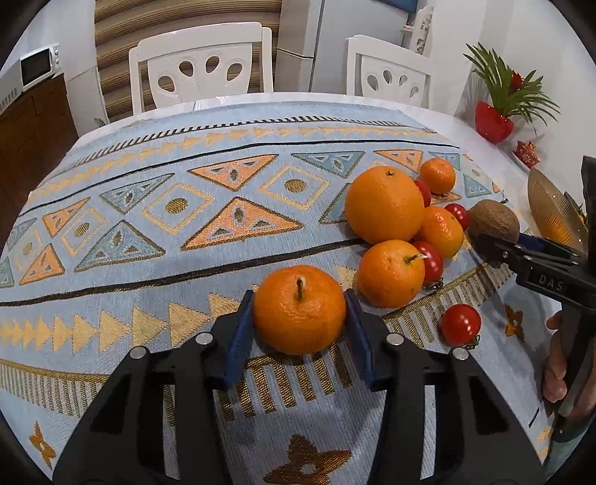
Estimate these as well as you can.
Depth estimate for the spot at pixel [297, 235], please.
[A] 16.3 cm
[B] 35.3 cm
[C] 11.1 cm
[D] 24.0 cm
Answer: A
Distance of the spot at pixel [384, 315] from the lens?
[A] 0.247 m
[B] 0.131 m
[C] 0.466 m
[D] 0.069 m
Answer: B
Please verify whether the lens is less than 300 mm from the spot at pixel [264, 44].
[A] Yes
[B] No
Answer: B
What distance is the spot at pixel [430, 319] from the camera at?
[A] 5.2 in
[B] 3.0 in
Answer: A
